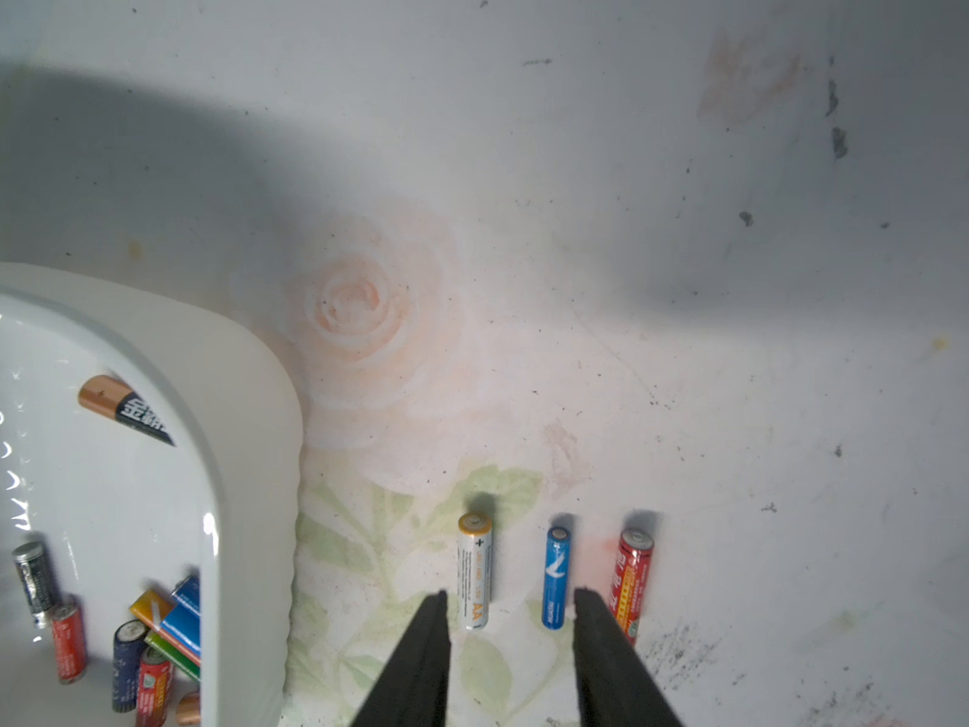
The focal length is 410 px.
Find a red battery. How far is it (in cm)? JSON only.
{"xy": [65, 617], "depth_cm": 20.8}
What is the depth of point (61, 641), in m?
0.209
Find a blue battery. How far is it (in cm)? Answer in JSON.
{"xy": [558, 536], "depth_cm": 17.2}
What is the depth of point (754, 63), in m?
0.128
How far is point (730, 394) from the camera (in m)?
0.157
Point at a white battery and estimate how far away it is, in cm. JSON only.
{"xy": [473, 523], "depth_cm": 17.2}
